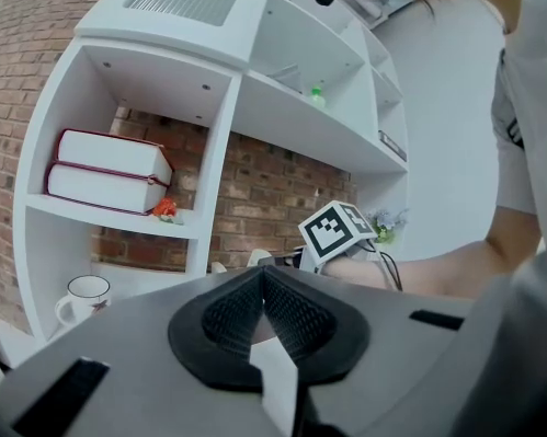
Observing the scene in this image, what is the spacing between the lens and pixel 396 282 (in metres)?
0.18

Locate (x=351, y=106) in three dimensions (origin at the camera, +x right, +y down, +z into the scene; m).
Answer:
(0.270, -0.361, 0.447)

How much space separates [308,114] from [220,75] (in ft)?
0.64

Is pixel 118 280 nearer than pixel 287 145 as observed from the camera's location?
Yes

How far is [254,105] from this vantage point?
28.9cm

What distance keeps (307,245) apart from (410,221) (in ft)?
1.89

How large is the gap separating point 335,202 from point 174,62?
31.1 centimetres

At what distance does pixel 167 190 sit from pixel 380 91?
34.62 inches

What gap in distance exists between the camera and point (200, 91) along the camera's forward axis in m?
0.22

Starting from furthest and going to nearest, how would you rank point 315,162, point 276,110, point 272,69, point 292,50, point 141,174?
1. point 315,162
2. point 272,69
3. point 292,50
4. point 276,110
5. point 141,174

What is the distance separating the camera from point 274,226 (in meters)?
0.62

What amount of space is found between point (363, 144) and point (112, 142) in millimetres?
549

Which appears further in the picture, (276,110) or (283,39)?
(283,39)

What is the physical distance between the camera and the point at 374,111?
0.40 meters

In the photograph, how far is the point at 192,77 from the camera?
0.18 metres

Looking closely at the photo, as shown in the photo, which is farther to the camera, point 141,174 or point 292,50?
point 292,50

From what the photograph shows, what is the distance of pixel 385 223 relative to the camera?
1.829ft

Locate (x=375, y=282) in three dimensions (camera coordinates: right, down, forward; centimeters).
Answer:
(12.7, 8.3, 19.1)

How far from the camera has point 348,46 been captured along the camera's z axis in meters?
0.32

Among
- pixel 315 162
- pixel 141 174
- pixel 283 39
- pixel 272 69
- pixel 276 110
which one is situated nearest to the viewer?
pixel 141 174

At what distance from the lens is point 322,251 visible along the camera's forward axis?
21.2 centimetres

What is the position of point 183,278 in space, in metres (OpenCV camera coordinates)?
(-0.235, 0.169, 0.404)

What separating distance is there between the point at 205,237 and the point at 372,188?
29.01 inches
